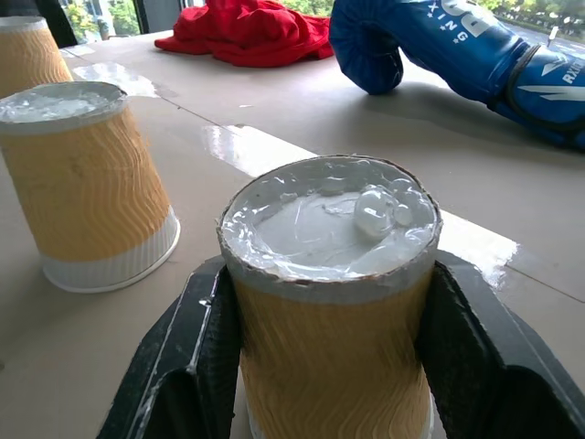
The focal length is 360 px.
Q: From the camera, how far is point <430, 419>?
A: Looks like 10.1 centimetres.
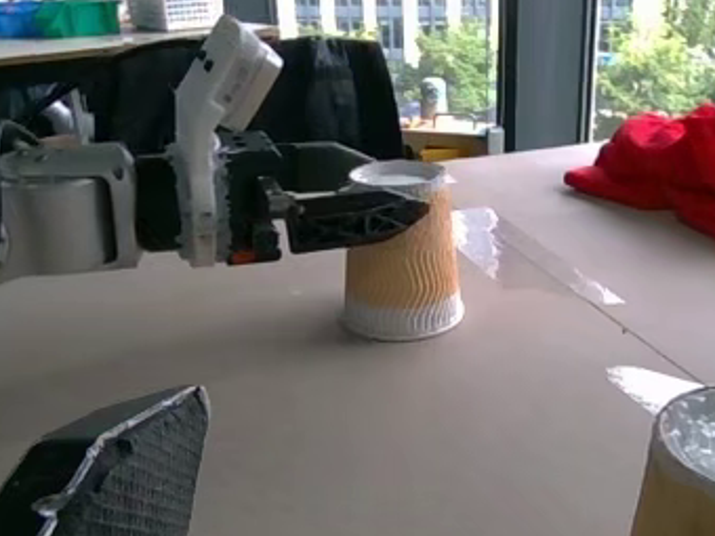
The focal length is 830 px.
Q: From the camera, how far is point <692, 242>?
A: Looks like 57.8 centimetres.
